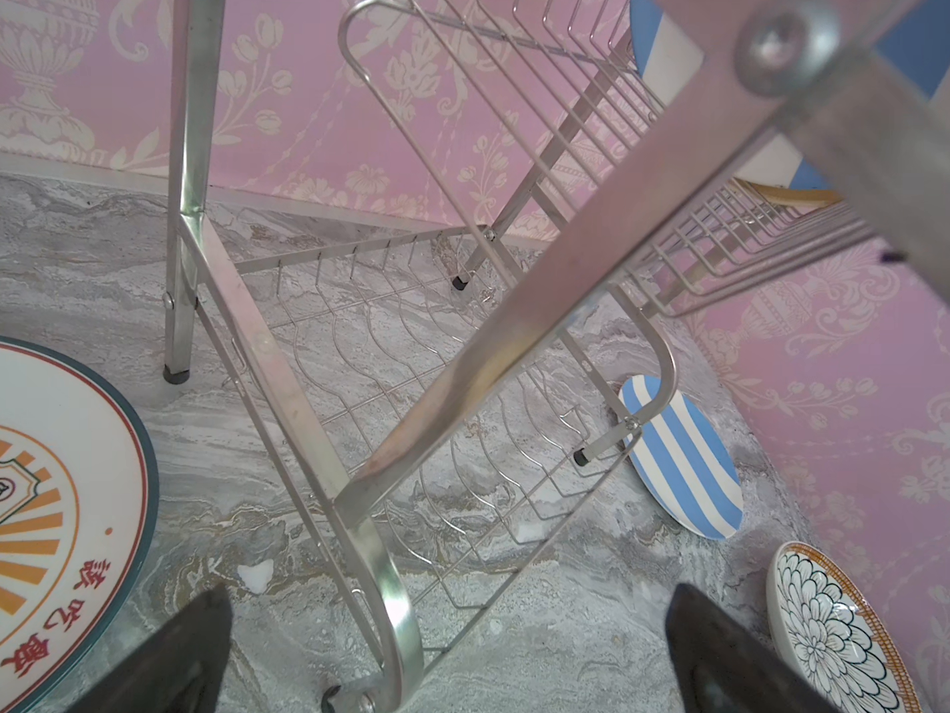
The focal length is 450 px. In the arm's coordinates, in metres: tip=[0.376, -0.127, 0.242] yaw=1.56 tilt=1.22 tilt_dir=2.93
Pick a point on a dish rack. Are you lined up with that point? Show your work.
Dish rack: at (434, 500)
Going straight down, the gripper lands at: (250, 697)
Gap right in the picture: about 0.111 m
Gap up in the picture: about 0.128 m
Picture right, in the arm's axes = (cos(yaw), sin(yaw)) = (cos(1.56), sin(1.56)) = (0.011, 1.000)
Picture up, in the arm's axes = (-sin(yaw), cos(yaw)) = (-1.000, 0.011)
Move = gap right * picture right + gap up * picture up = 0.111 * (0.011, 1.000) + 0.128 * (-1.000, 0.011) = (-0.127, 0.112) m
Goal = tip + move = (0.376, -0.127) + (-0.127, 0.112) = (0.249, -0.015) m
Distance to move = sqrt((-0.127)^2 + 0.112^2) = 0.169 m
Lined up (within 0.02 m)? 0.169 >= 0.02, so no
